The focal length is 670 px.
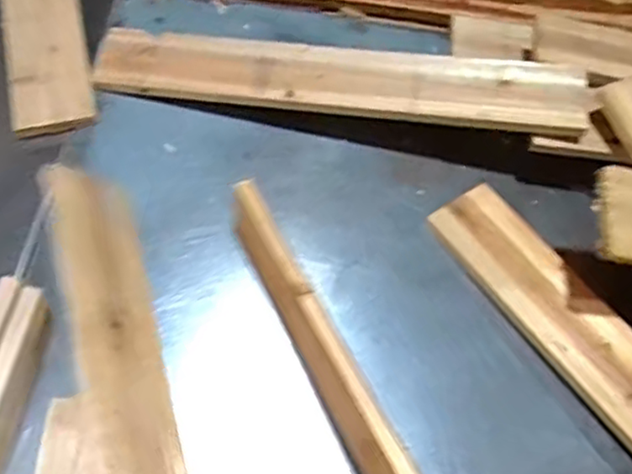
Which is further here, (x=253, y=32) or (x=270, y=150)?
(x=253, y=32)

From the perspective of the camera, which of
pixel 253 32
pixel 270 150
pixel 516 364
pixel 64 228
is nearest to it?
pixel 64 228

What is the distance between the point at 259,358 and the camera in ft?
1.969

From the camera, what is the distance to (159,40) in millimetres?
730

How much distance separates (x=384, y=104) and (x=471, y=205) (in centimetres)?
13.4

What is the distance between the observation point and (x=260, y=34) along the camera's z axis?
2.534 ft

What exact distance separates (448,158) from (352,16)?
0.231m

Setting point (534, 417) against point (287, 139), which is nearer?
point (534, 417)

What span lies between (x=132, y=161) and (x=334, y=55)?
238 millimetres

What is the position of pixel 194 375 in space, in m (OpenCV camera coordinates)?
(-0.106, 0.121, 0.589)

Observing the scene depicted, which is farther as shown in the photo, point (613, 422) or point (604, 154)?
point (604, 154)

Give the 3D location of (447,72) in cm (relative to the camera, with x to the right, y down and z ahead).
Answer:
(13.4, -16.8, 68.7)

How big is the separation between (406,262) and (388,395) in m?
0.142

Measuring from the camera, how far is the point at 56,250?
550 millimetres

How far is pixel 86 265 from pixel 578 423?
44.5cm

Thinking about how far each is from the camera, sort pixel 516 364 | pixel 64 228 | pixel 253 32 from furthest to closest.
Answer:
pixel 253 32
pixel 516 364
pixel 64 228

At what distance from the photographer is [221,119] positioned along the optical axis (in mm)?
698

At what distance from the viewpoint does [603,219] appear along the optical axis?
55.2 cm

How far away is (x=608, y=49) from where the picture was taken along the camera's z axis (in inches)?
28.16

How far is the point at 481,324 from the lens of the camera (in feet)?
2.114

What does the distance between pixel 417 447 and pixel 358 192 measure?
260 millimetres

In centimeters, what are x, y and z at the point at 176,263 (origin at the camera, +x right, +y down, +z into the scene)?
(-13.1, 2.5, 62.8)

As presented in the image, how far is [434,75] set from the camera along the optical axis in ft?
2.244
